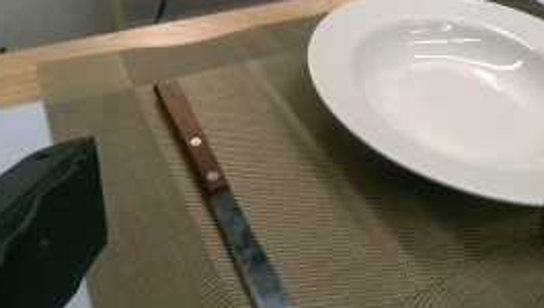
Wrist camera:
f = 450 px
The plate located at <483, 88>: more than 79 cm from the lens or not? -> no
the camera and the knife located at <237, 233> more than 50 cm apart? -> no
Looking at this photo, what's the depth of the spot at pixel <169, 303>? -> Relative to the camera, the spot at pixel <169, 303> sits at a depth of 20.0 cm.
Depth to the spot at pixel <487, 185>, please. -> Measured from the camera, the spot at pixel <487, 185> is 21.4 cm away.
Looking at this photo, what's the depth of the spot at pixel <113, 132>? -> From the lens, the spot at pixel <113, 132> is about 27.2 cm away.
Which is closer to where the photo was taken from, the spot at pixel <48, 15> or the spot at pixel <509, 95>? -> In this photo, of the spot at pixel <48, 15> and the spot at pixel <509, 95>, the one closer to the camera is the spot at pixel <509, 95>.
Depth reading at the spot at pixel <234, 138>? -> From the lens, the spot at pixel <234, 138> is about 27.5 cm away.
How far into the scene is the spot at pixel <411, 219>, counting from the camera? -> Seen from the camera, the spot at pixel <411, 219> lies at a depth of 24.1 cm.
